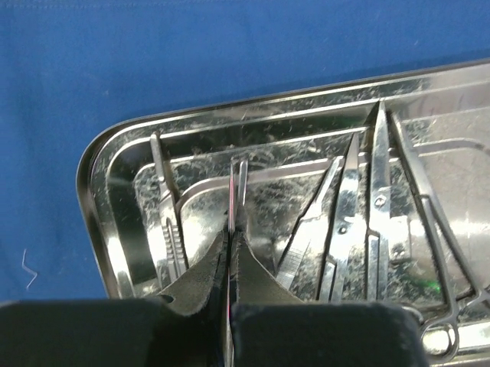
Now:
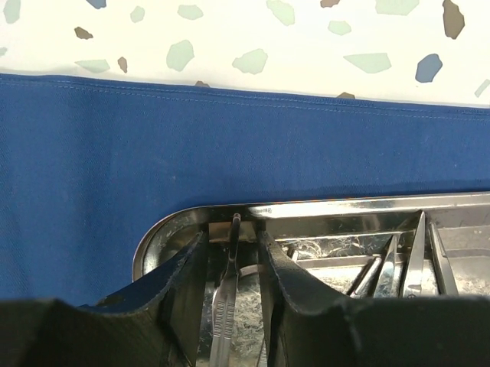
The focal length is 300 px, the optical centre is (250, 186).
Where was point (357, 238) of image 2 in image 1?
[312, 142]
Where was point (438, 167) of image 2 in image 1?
[395, 48]
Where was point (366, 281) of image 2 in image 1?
[327, 189]
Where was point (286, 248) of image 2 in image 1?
[236, 161]
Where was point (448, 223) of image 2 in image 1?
[415, 113]
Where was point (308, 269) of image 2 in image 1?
[262, 179]
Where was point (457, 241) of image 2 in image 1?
[429, 134]
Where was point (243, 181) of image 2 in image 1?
[178, 88]
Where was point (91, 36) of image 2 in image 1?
out of view
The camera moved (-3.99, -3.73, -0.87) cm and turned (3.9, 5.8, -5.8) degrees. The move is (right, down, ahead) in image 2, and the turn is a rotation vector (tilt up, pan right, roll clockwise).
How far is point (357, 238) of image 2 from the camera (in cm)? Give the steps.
Match in image 1: (312, 142)
Lens distortion: small
With the camera's turn undone = (312, 142) rotated by (-3.9, -5.8, 5.8) degrees = (284, 168)
Disparity in x = 284 − 357 = -73 px
Pixels from centre = 284 − 250 = 34 px
Depth = (focal length × move right − pixels from centre × move ahead) ÷ disparity = (300 × (-3.99) − 34 × (-0.87)) ÷ (-73) = (-1197 − (-29.58)) ÷ (-73) = -1167.42 ÷ (-73) = 16.0 cm
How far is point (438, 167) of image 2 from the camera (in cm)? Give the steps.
Match in image 1: (395, 48)
Lens distortion: small
With the camera's turn undone = (395, 48) rotated by (-3.9, -5.8, 5.8) degrees = (367, 90)
Disparity in y = 90 − 167 = -77 px
Pixels from centre = 90 − 186 = -96 px
Depth = (focal length × move down − pixels from centre × move ahead) ÷ disparity = (300 × (-3.73) − (-96) × (-0.87)) ÷ (-77) = (-1119 − 83.52) ÷ (-77) = -1202.52 ÷ (-77) = 15.6 cm
